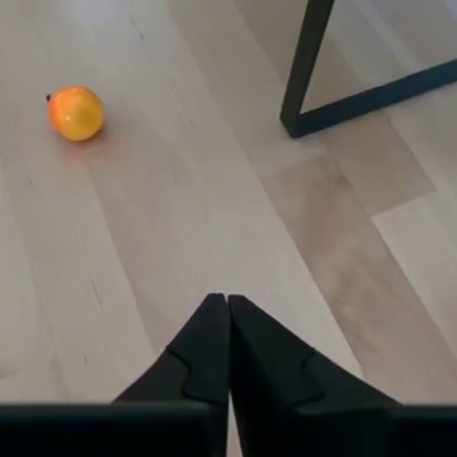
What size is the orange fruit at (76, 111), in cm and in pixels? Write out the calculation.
True size ≈ 3.1 cm
Edges: (72, 86), (81, 141)
Size in pixels = √((81 − 72)² + (141 − 86)²) = 56 px
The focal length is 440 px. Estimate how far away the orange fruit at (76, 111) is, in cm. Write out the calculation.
Depth = focal length × true size ÷ size in pixels = 440 × 3.1 ÷ 56 = 24.4 cm
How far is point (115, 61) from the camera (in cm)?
29.7
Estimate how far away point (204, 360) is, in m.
0.071
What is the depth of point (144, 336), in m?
0.226
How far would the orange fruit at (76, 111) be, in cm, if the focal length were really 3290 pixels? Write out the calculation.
Depth = focal length × true size ÷ size in pixels = 3290 × 3.1 ÷ 56 = 182.1 cm
